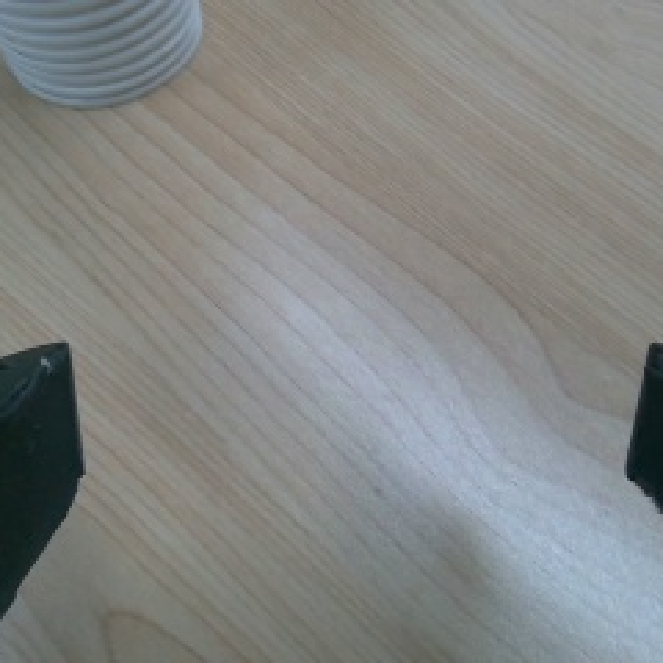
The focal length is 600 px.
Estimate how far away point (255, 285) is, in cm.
17.6
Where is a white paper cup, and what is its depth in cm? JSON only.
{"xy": [92, 51], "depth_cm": 18.7}
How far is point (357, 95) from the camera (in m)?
0.20
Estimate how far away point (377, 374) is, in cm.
16.3
